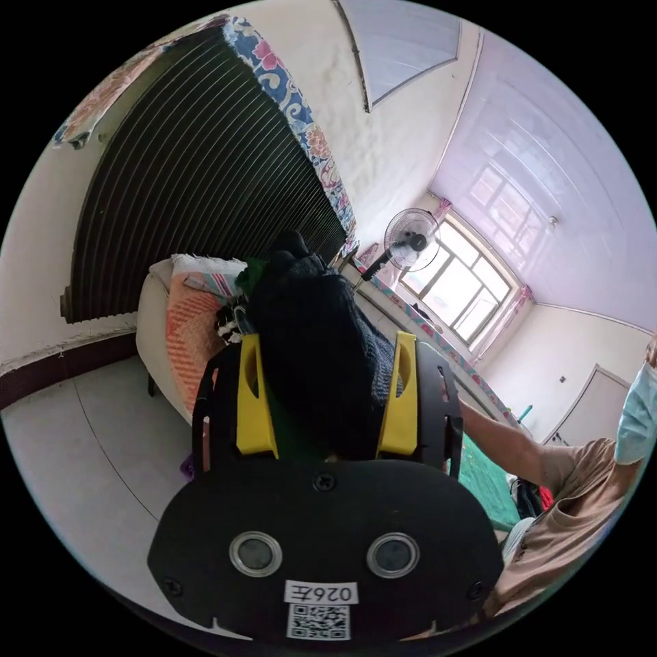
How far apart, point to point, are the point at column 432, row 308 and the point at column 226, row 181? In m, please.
4.09

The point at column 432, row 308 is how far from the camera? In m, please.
3.67

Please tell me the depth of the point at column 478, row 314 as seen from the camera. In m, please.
3.48

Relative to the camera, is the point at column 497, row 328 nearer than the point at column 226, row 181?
No

